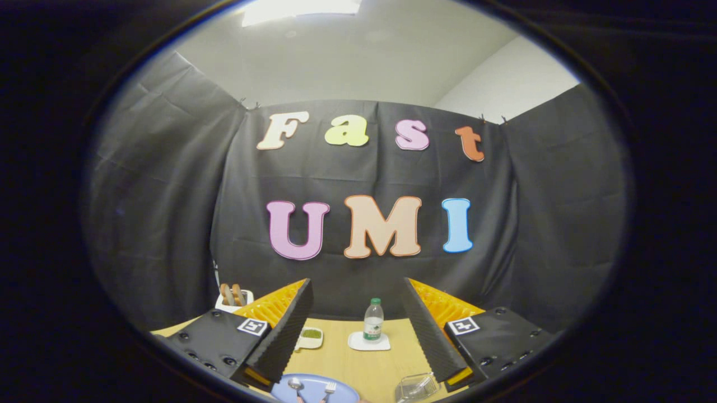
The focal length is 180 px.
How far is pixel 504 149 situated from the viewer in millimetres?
848

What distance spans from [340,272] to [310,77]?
2237 mm

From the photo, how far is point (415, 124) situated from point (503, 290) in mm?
1198

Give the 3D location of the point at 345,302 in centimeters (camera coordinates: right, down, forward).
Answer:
(-7.9, 49.4, 73.9)

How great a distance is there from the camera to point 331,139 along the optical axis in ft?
2.849

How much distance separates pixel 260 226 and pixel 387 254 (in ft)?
2.034

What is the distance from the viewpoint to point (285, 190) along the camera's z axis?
82.4 centimetres

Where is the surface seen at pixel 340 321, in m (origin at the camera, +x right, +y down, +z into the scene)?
(-0.101, 0.603, 0.703)

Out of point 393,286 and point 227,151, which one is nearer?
point 393,286

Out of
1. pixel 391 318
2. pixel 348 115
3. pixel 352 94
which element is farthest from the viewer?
pixel 352 94

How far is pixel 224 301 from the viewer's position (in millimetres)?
385

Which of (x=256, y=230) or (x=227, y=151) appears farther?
(x=227, y=151)

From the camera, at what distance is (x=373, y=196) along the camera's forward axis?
821 mm

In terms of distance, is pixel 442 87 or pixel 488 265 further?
pixel 442 87

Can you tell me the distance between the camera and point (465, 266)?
75.1cm

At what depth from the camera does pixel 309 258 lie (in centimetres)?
77.4

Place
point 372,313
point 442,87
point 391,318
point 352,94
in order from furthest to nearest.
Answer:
point 352,94 → point 442,87 → point 391,318 → point 372,313

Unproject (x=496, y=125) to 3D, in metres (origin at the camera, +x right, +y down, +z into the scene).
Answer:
(0.935, -0.674, 0.893)

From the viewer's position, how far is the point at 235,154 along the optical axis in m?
0.862

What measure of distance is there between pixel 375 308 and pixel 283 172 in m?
0.788

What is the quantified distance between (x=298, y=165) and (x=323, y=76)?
161.5cm

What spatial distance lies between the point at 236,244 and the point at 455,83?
2.656 meters

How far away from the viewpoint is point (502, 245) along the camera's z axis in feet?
2.462
